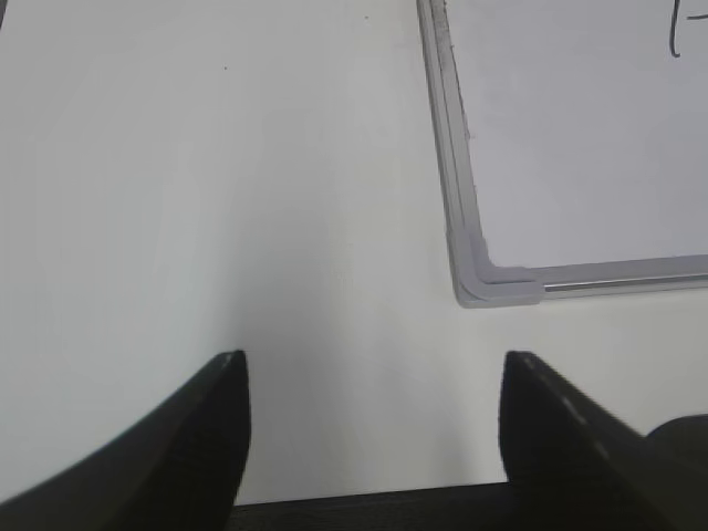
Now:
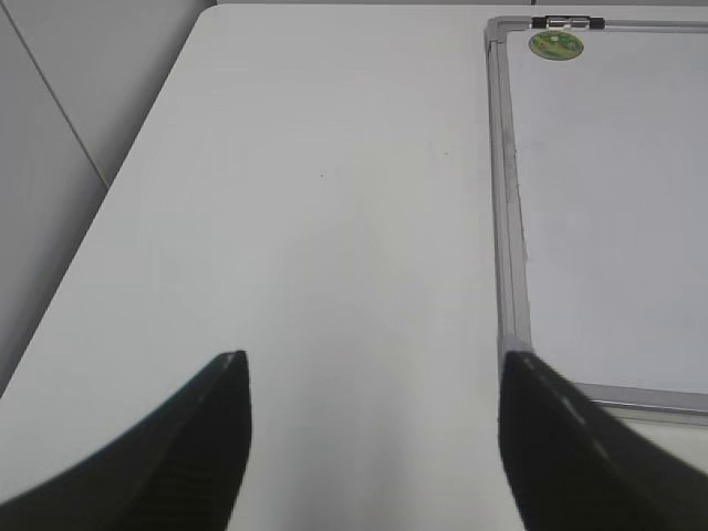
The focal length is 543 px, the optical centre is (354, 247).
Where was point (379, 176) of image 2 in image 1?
[293, 59]
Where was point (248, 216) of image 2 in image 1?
[148, 134]
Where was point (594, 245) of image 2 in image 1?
[540, 106]
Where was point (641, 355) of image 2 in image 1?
[596, 226]
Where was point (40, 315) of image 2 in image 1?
out of view
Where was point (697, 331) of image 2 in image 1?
[653, 188]
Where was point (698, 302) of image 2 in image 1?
[654, 155]
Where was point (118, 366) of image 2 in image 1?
[38, 336]
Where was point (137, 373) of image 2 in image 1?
[61, 340]
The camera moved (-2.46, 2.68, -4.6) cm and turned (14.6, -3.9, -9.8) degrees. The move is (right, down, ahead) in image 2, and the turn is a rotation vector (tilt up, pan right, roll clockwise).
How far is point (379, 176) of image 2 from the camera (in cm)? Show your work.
In image 1: (293, 59)
Lens distortion: small
Without the rotation = (293, 59) rotated by (-14.6, 3.9, 9.8) degrees = (352, 200)
Parallax in x = 352 - 379 = -27 px
Pixels from centre = 352 - 354 = -2 px
Depth = (focal length × move right - pixels from centre × move ahead) / parallax = (543 × (-2.46) - (-2) × (-4.6)) / (-27) = (-1335.78 - 9.2) / (-27) = -1344.98 / (-27) = 49.8 cm
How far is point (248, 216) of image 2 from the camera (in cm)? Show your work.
In image 1: (148, 134)
Lens distortion: small
Without the rotation = (148, 134) rotated by (-14.6, 3.9, 9.8) degrees = (204, 246)
Parallax in x = 204 - 248 = -44 px
Pixels from centre = 204 - 354 = -150 px
Depth = (focal length × move right - pixels from centre × move ahead) / parallax = (543 × (-2.46) - (-150) × (-4.6)) / (-44) = (-1335.78 - 690) / (-44) = -2025.78 / (-44) = 46.0 cm
